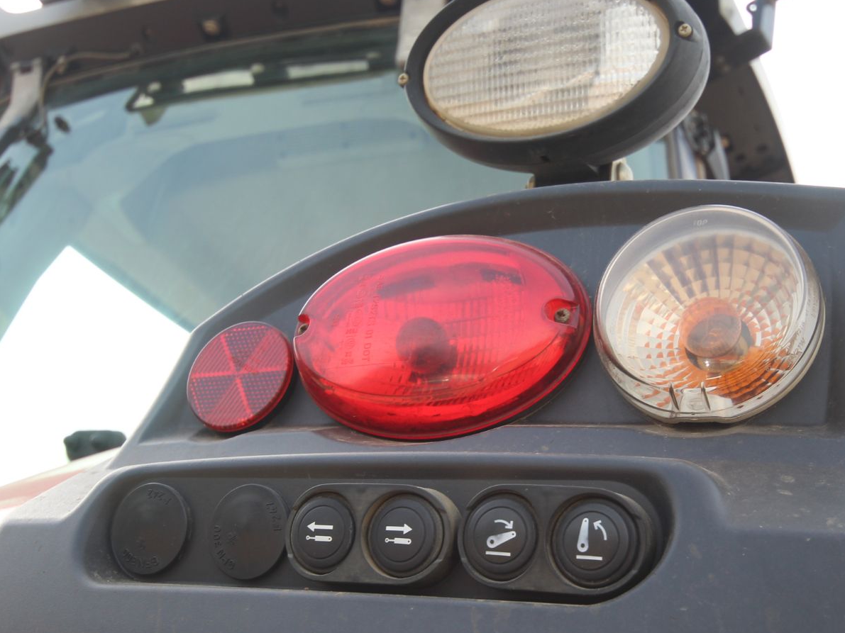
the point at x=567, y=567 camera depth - 512 millimeters
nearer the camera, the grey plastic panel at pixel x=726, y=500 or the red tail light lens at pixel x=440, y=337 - the grey plastic panel
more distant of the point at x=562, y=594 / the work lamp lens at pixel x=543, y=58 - the work lamp lens at pixel x=543, y=58
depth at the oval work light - 654 millimeters
